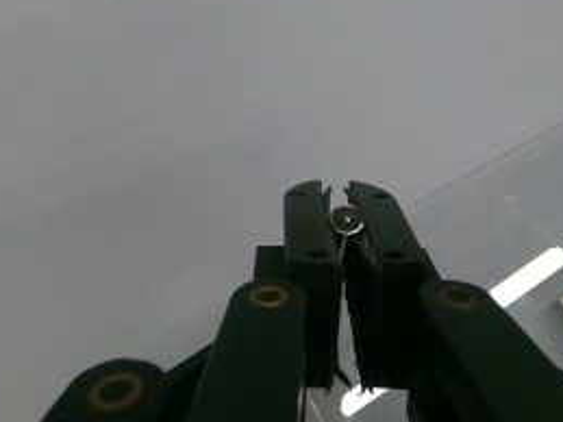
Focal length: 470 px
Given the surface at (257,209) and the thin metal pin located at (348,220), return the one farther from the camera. surface at (257,209)
